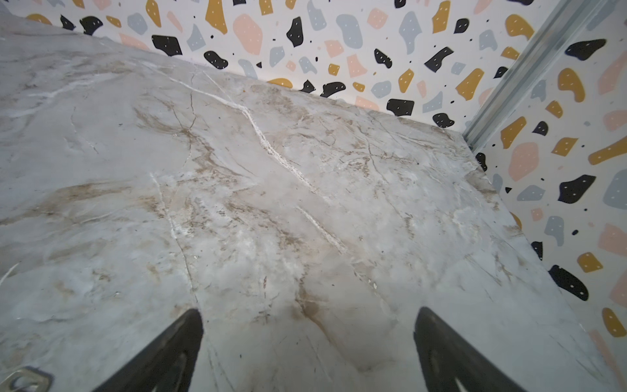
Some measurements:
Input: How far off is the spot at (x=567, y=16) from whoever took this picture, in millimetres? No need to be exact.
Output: 334 mm
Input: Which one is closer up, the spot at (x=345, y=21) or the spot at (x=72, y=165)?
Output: the spot at (x=72, y=165)
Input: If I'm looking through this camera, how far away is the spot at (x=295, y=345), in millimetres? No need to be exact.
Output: 159 mm
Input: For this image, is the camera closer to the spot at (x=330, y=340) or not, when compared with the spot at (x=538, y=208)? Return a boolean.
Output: true
